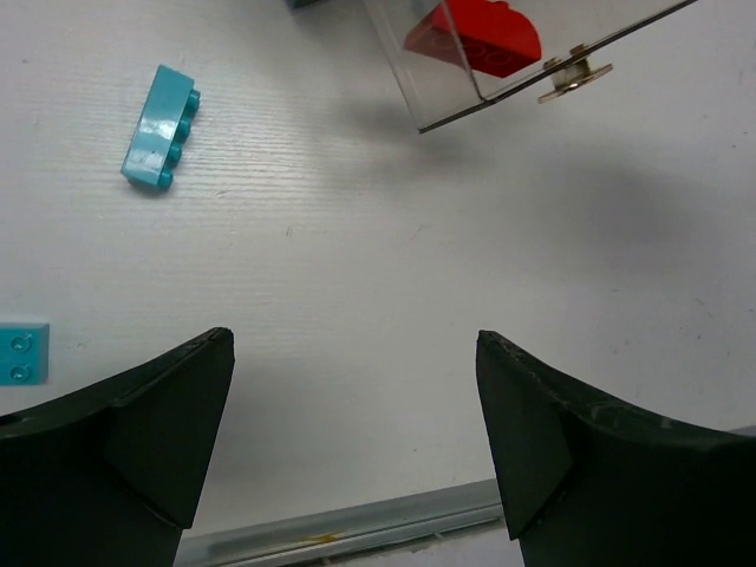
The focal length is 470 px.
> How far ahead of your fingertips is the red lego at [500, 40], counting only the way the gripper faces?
15.3 cm from the fingertips.
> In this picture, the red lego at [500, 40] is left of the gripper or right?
Pretty sure it's right.
